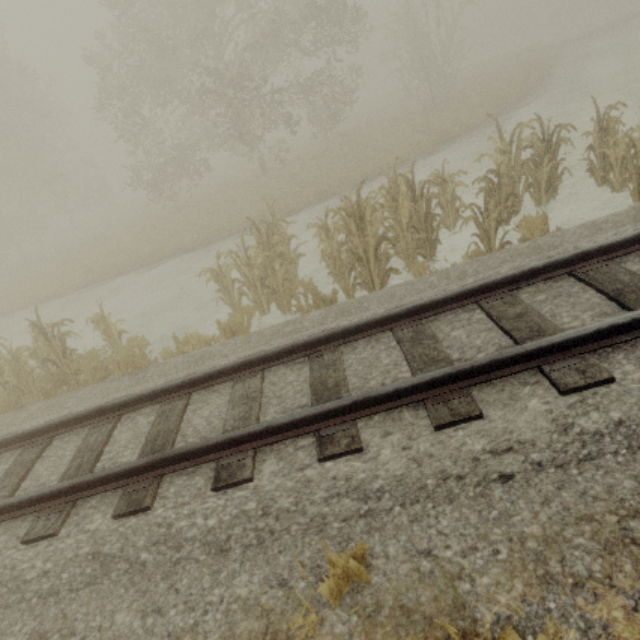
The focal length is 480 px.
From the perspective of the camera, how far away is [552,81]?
2484 centimetres

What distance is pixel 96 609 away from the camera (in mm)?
3400

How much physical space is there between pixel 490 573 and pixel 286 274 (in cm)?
796

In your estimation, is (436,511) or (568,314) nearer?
(436,511)

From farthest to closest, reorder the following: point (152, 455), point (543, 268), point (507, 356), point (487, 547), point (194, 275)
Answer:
point (194, 275)
point (543, 268)
point (152, 455)
point (507, 356)
point (487, 547)

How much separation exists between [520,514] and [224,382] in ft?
12.1

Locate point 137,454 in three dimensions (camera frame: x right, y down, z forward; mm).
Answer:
(-2013, 1486, 5018)

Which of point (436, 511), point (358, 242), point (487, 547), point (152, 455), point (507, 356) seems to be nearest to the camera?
point (487, 547)

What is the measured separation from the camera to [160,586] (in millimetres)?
3431

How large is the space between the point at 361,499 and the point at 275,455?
100 centimetres

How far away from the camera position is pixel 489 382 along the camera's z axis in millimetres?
4274

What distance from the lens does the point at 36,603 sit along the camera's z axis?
365 cm

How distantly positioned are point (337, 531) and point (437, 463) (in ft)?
3.02

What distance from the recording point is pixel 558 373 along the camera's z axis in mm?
4016

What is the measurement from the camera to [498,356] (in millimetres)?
4173

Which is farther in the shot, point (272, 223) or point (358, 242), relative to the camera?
point (272, 223)

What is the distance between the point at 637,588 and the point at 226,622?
248 cm

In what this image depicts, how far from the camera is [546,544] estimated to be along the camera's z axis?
288 cm

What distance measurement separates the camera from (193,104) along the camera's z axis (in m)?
20.5

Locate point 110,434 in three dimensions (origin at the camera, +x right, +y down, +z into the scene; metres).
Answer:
(-2.56, 1.41, 5.58)

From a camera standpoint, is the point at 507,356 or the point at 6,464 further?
the point at 6,464
